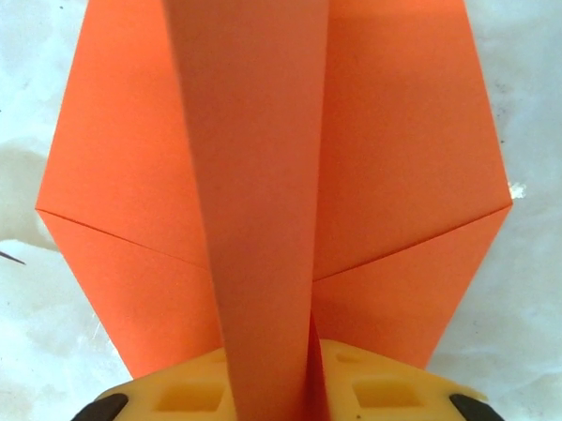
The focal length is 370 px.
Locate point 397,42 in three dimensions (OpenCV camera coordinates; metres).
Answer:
(0.025, -0.036, 0.079)

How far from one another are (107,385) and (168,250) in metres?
0.043

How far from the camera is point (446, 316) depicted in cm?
8.8

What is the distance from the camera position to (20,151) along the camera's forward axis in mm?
89

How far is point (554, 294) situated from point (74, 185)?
11.7 cm

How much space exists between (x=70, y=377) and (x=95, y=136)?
0.210 ft

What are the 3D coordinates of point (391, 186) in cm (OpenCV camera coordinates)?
(2.5, -0.5, 8.3)

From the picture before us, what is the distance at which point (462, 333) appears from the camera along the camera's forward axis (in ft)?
0.292

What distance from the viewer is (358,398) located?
0.068 meters

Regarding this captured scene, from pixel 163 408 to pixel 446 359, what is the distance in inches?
2.65

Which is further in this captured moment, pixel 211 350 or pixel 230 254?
pixel 211 350

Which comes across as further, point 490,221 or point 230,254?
point 490,221

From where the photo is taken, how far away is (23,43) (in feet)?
0.278

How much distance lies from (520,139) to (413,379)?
58 millimetres

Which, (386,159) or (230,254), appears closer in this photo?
(230,254)

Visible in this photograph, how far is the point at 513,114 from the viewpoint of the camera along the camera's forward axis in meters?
0.081

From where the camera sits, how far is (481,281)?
8.7cm

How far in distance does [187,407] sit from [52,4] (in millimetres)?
91

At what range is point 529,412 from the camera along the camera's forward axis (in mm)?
91

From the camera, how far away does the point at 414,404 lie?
0.208 feet

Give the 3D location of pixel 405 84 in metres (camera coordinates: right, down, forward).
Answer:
(0.027, -0.027, 0.080)
